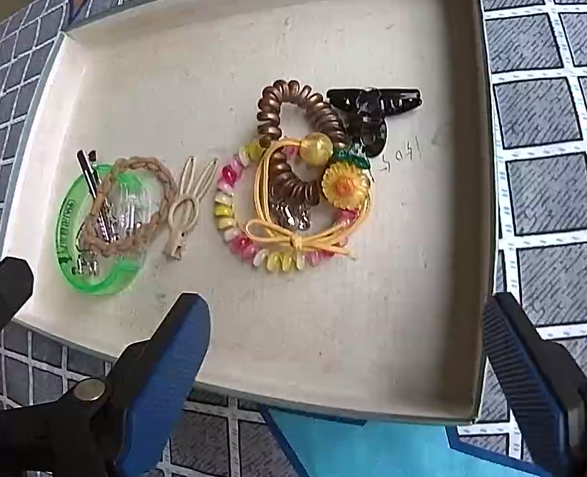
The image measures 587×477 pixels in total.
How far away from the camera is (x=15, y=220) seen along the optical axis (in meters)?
0.260

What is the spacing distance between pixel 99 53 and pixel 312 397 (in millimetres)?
282

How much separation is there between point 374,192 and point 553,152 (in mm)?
82

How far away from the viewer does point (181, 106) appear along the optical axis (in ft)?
0.805

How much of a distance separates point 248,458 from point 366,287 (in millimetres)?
103

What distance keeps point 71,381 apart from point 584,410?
0.902ft

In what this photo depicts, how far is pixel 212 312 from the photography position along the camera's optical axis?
0.695ft

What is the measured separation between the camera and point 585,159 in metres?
0.157

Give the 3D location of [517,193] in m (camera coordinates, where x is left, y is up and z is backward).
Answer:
(-0.095, 0.018, -0.170)

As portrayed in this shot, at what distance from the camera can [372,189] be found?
19.1cm

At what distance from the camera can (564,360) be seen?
7.7 centimetres

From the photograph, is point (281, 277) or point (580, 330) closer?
point (580, 330)

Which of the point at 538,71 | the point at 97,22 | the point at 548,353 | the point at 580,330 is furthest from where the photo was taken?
the point at 97,22

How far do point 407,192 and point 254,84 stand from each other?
0.105 meters

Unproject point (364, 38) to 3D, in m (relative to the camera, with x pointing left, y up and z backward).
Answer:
(-0.036, 0.102, -0.208)

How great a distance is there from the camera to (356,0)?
21.5 centimetres

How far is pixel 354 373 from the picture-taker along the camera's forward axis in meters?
0.181

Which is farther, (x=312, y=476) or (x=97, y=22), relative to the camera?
(x=97, y=22)

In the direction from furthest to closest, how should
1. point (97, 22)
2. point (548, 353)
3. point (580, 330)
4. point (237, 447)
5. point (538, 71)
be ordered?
point (97, 22)
point (237, 447)
point (538, 71)
point (580, 330)
point (548, 353)

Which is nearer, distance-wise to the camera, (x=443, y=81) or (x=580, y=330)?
(x=580, y=330)

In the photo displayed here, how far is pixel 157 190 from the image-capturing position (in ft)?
0.774

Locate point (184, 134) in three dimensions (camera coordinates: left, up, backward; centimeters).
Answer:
(6.2, 5.7, -23.9)

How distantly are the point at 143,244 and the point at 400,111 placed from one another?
14.8 centimetres
